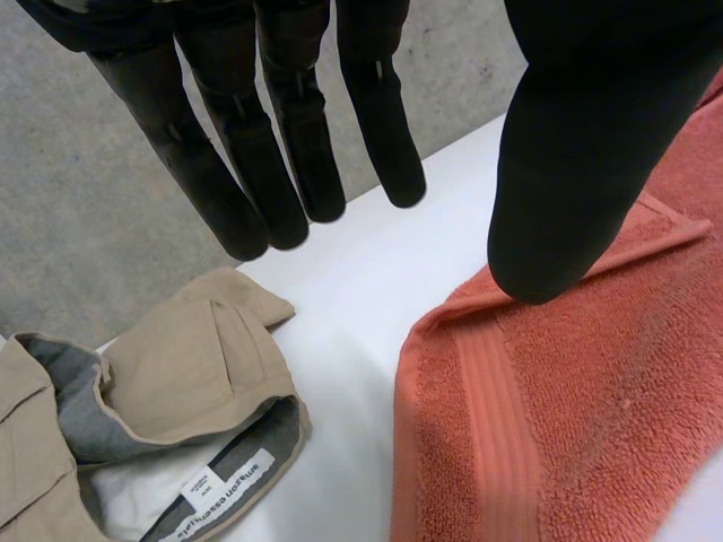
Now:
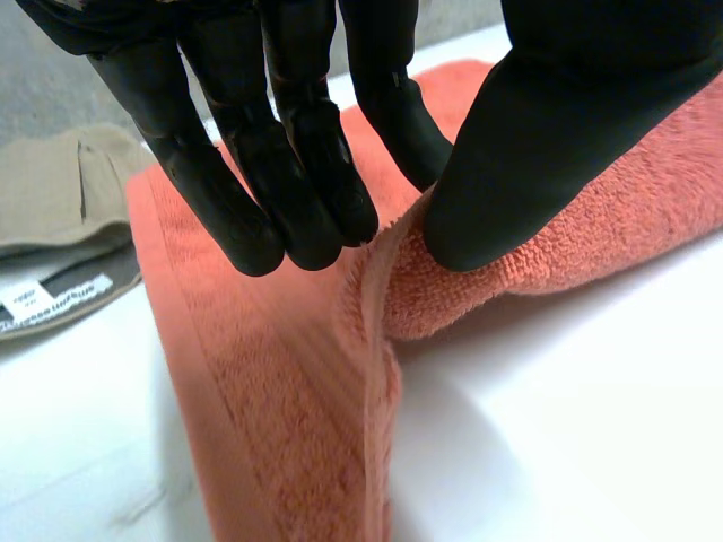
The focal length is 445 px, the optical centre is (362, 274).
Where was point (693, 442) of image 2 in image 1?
out of view
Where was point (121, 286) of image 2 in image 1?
[283, 461]
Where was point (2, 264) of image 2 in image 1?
[173, 447]
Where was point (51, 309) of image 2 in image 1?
[226, 498]
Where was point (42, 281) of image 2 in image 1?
[210, 464]
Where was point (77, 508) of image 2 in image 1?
out of view
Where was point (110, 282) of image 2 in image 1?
[271, 458]
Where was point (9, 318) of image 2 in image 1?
[192, 512]
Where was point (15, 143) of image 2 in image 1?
[156, 309]
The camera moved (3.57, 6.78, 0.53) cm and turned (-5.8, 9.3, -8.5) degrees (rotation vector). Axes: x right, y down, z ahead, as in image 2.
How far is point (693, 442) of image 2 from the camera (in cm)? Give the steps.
In image 1: out of view, so can't triangulate
Depth ≈ 12.7 cm
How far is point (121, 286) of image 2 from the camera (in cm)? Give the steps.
In image 1: (283, 461)
Lens distortion: small
Without the rotation = (283, 461) rotated by (5.8, -9.3, 8.5) degrees = (186, 398)
Shift in y = 398 − 286 = 112 px
Pixels from centre = 398 − 274 = 124 px
Depth = (focal length × move down − pixels from centre × move ahead) ÷ shift = (445 × 6.78 − 124 × 0.53) ÷ 112 = (3017.1 − 65.72) ÷ 112 = 2951.38 ÷ 112 = 26.4 cm
